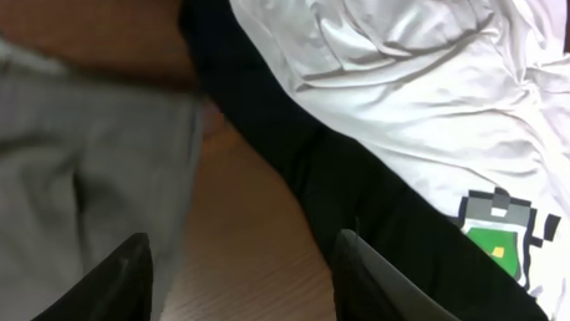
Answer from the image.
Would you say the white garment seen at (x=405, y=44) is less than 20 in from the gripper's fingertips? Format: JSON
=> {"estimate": true}
